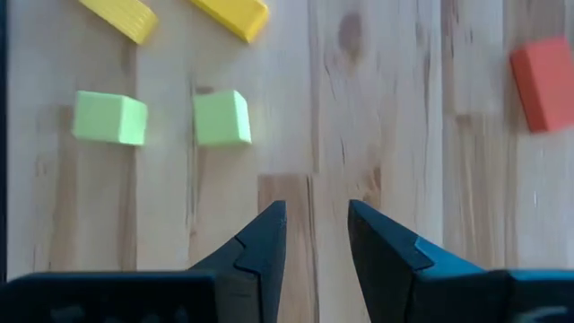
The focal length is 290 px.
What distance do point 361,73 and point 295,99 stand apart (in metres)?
0.050

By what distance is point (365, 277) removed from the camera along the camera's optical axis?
0.286ft

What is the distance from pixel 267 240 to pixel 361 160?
0.144 m

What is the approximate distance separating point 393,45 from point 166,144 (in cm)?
17.4

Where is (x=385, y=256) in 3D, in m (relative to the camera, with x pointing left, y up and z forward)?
(-0.023, -0.023, 0.073)

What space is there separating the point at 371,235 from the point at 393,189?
13.3cm

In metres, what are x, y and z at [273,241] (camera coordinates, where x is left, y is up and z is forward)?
(0.005, -0.020, 0.074)

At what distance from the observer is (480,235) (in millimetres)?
205

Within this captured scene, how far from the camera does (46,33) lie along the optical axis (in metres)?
0.209

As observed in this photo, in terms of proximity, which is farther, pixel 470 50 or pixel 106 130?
pixel 470 50

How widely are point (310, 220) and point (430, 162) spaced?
93 millimetres

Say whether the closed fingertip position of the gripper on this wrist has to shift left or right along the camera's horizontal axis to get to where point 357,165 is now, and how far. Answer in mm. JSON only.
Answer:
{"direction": "right", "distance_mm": 35}

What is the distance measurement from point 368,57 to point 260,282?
184 millimetres

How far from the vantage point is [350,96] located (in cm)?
20.5

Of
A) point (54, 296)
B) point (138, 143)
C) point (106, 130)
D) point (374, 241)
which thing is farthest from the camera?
point (138, 143)

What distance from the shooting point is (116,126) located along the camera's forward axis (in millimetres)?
178

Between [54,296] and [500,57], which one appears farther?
[500,57]

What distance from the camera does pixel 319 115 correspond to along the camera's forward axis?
0.672 ft

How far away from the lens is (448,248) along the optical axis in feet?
0.673

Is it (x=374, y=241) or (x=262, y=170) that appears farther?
(x=262, y=170)

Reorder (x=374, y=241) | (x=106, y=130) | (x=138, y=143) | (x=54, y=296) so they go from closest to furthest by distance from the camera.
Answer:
(x=54, y=296)
(x=374, y=241)
(x=106, y=130)
(x=138, y=143)

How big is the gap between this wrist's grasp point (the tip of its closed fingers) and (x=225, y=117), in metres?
0.098

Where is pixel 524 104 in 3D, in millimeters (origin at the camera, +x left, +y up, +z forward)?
(-163, 41, 203)

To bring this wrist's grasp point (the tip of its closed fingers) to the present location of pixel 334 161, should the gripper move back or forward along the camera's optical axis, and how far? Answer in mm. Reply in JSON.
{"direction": "forward", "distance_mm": 96}

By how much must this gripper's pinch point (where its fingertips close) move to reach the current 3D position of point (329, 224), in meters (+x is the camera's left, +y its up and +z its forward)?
(-0.016, -0.025, 0.096)

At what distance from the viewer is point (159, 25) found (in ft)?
0.680

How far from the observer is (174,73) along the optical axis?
0.207 meters
